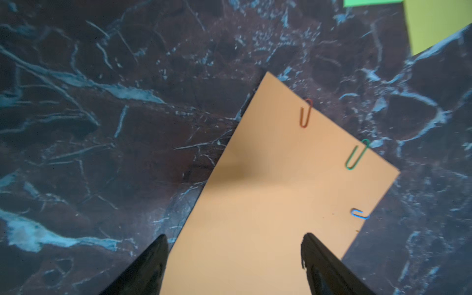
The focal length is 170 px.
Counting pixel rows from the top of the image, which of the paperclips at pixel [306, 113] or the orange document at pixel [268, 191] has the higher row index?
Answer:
the orange document
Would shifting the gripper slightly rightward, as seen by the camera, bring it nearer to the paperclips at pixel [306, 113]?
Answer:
yes
